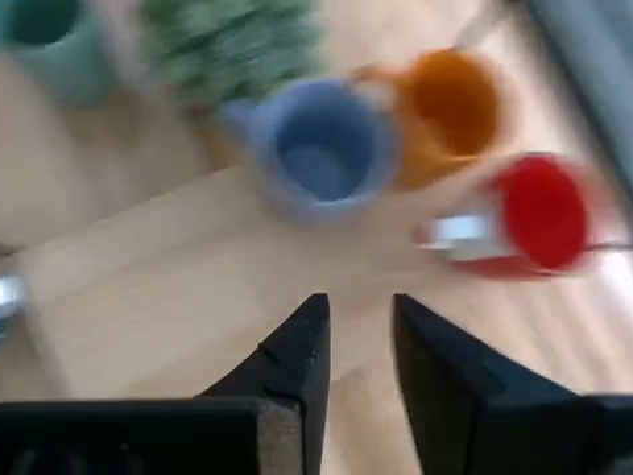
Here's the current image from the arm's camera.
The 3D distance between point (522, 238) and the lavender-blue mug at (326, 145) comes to 169 mm.
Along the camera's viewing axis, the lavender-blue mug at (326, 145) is 358 mm out.
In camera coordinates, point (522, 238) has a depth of 306 mm.
